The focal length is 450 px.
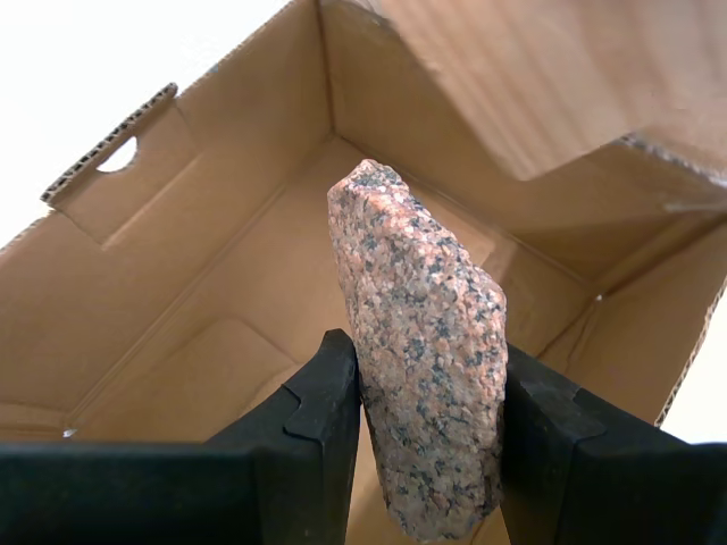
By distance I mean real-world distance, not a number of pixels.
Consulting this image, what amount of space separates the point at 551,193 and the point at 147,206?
18.3cm

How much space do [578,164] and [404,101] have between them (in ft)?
0.288

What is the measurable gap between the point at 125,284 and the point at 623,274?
0.243m

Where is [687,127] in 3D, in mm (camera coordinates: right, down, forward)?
(112, -54, 156)

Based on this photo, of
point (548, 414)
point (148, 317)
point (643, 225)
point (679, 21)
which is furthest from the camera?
point (148, 317)

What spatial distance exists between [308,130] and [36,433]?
0.674 feet

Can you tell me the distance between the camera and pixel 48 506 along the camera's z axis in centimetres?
3.6

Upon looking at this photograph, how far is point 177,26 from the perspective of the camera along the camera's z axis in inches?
12.97

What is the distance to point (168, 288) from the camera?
0.234 m

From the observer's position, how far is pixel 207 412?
0.225 meters

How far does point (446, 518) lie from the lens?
0.083 meters

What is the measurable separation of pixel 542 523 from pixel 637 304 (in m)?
0.166

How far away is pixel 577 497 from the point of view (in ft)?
0.188

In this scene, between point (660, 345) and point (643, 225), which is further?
point (643, 225)

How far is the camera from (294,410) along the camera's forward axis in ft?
0.215

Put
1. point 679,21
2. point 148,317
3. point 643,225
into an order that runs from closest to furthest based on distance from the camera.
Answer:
point 679,21 → point 643,225 → point 148,317

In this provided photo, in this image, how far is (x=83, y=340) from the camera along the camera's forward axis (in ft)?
0.661

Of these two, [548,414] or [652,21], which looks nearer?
[548,414]

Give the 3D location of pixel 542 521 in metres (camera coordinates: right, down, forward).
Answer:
(0.026, 0.037, 0.067)

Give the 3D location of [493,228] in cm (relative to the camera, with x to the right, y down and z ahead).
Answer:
(7.1, -2.9, 26.3)

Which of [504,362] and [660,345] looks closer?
[504,362]

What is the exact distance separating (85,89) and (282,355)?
0.797ft

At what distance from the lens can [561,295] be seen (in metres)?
0.248
